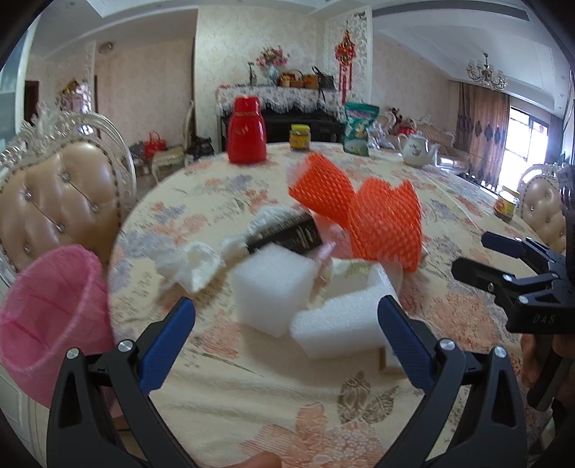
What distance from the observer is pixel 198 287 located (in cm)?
22.3

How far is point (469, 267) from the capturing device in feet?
0.382

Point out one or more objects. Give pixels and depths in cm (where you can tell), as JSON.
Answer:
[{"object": "table", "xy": [251, 396], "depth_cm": 14.7}, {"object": "black box", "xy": [287, 236], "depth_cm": 25.4}, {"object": "pink-lined bin", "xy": [50, 313]}, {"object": "white foam cube", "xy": [271, 288], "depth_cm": 16.5}]

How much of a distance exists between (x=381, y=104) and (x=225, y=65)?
2694 mm

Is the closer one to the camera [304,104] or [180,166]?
[304,104]

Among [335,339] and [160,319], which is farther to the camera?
[160,319]

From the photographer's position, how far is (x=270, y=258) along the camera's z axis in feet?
0.651

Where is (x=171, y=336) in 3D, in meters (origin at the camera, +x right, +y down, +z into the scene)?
(-0.050, 0.043, 0.080)

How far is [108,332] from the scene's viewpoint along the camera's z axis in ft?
0.602

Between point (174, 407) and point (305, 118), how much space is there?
9.120 feet

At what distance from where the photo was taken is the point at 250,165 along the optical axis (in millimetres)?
691

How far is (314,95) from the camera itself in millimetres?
2368

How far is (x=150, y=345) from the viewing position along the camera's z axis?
0.066 metres

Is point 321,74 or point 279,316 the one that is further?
point 321,74

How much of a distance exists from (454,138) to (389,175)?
16.797 feet

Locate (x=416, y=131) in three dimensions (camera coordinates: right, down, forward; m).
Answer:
(2.423, -1.960, 3.274)

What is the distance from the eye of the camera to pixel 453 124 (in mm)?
3734

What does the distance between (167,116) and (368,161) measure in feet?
12.113
